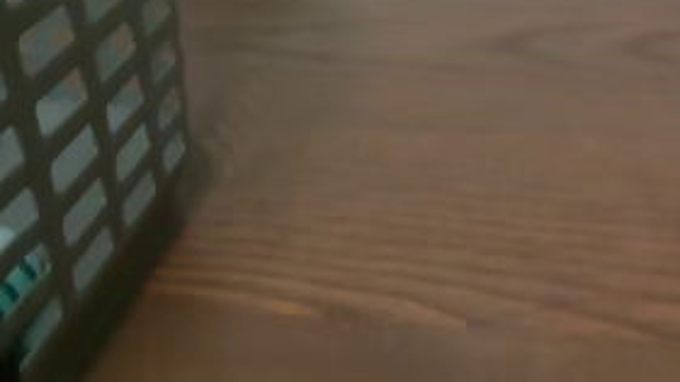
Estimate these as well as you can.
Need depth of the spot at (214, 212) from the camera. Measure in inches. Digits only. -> 15.7
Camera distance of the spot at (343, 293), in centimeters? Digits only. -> 34.7
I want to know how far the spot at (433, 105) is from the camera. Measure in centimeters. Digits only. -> 45.9
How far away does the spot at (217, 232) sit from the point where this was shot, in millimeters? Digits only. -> 387
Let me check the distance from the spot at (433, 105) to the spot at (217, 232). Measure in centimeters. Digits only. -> 15.1
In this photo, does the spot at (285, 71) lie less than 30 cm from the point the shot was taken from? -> no
